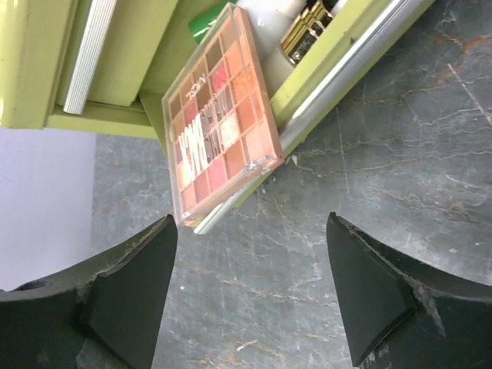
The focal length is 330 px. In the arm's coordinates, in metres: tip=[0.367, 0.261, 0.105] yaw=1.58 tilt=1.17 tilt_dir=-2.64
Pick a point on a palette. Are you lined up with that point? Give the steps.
Palette: pixel (223, 147)
Where the gripper would land if it went straight down: (361, 217)
Offset right in the picture ≈ -0.046 m
Offset up in the picture ≈ 0.042 m
Picture right, in the arm's axes = (cos(yaw), sin(yaw)) = (cos(1.58), sin(1.58)) = (-0.009, 1.000)
Picture up, in the arm's axes = (-sin(yaw), cos(yaw)) = (-1.000, -0.009)
Move = offset right × picture right + offset up × picture up = -0.046 × (-0.009, 1.000) + 0.042 × (-1.000, -0.009) = (-0.042, -0.046) m
Goal = tip + move = (0.367, 0.261) + (-0.042, -0.046) = (0.325, 0.215) m
Length of the move = √((-0.042)² + (-0.046)²) = 0.062 m
Lined up (within 0.02 m)? 0.062 ≥ 0.02, so no
